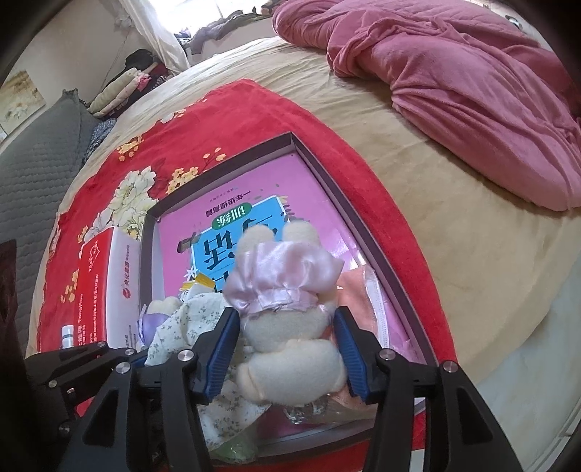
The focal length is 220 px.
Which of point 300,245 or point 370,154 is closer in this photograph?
point 300,245

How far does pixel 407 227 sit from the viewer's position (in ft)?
0.583

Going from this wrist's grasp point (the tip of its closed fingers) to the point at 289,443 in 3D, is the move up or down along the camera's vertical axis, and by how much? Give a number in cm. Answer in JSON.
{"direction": "down", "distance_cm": 10.9}

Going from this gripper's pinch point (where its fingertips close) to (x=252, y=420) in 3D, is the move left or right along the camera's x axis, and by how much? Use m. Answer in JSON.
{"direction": "left", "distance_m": 0.021}

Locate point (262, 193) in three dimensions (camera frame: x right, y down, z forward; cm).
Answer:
(-2.9, -6.9, 24.8)

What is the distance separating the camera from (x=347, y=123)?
0.943 feet

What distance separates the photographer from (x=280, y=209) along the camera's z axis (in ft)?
0.758

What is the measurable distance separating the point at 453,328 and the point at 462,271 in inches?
2.11

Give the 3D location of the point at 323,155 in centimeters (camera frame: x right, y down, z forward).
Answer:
(4.2, -11.6, 24.4)

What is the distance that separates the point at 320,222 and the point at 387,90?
0.343 meters

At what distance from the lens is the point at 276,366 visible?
94 millimetres

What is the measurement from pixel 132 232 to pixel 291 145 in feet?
0.910

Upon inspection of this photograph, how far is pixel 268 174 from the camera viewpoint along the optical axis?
25.9 cm

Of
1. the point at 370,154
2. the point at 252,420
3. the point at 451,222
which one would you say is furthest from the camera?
the point at 370,154

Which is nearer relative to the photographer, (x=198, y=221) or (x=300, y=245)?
(x=300, y=245)

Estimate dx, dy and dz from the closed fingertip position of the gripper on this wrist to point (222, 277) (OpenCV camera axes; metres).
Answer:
(-0.066, -0.013, 0.084)

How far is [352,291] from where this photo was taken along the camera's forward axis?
123 millimetres

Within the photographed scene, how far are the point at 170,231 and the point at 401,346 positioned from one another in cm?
28.7

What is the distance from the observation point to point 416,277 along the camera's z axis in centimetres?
16.1

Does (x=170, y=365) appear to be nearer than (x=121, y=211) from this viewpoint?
Yes

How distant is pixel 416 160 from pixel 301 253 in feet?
0.709

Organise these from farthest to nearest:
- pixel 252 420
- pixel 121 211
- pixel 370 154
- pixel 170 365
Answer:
1. pixel 121 211
2. pixel 370 154
3. pixel 252 420
4. pixel 170 365

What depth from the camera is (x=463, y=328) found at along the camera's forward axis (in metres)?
0.140

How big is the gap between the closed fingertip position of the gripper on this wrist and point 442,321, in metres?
0.125

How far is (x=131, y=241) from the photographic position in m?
0.216

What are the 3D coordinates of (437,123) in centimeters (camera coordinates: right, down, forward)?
(18.6, -16.2, 19.6)

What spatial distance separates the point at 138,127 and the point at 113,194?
468 millimetres
